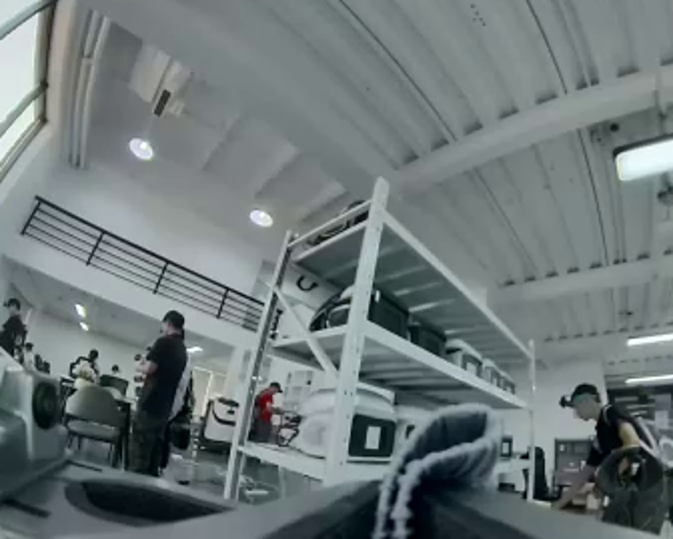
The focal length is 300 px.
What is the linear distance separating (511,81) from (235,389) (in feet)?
21.76

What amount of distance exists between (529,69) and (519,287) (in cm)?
234.7

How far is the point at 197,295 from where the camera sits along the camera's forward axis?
237.84 inches

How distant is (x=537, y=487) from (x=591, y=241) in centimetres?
313.8

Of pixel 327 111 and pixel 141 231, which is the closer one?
pixel 327 111

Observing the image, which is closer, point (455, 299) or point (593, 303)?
point (455, 299)

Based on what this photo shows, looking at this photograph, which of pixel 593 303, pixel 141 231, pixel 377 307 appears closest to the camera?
pixel 377 307

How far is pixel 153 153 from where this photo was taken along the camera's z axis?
17.758ft

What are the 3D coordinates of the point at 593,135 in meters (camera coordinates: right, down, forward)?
(1.529, -0.923, 1.438)

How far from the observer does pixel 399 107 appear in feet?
5.81

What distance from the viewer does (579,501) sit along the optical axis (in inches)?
116.53

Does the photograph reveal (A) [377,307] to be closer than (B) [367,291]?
No

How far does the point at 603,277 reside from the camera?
2293 mm

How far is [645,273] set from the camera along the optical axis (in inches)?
77.72

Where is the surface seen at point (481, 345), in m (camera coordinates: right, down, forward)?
(1.064, 0.547, 2.009)

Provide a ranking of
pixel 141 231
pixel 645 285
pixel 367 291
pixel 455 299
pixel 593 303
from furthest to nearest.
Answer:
pixel 141 231 → pixel 593 303 → pixel 645 285 → pixel 455 299 → pixel 367 291

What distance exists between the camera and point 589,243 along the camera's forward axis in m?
2.20

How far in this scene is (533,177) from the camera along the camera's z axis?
1.88 m

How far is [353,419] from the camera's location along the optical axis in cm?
91.9

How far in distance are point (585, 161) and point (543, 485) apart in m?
3.80

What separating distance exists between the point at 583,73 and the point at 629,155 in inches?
20.18

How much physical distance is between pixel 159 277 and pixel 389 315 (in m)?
5.78

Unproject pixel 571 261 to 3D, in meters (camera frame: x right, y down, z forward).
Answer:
(2.313, -0.165, 2.478)
